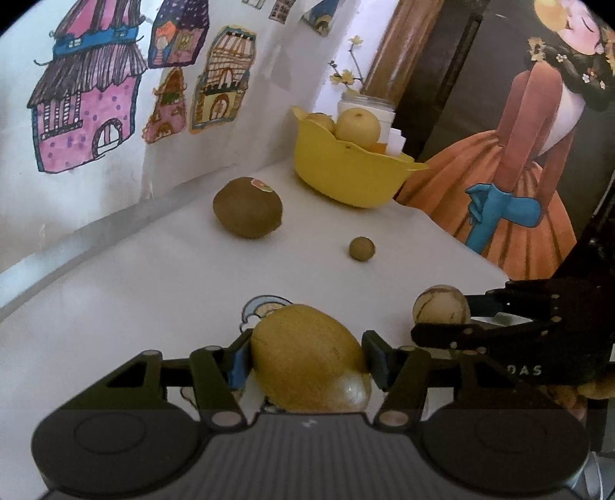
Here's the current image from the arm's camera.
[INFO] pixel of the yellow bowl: (346,173)
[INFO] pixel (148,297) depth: 169 millimeters
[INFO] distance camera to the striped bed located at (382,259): can't see any striped bed
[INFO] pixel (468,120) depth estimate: 578 millimeters
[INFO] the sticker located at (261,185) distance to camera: 251 millimeters
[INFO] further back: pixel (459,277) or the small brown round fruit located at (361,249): pixel (459,277)
